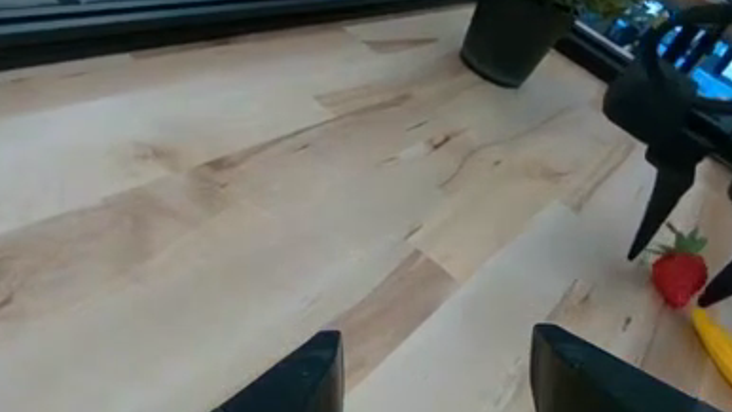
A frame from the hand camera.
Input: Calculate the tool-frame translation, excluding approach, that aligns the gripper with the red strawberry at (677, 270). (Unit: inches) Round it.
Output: The gripper should go 7 in to the right and 4 in down.
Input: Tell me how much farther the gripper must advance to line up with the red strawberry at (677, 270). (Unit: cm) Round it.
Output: About 26 cm.
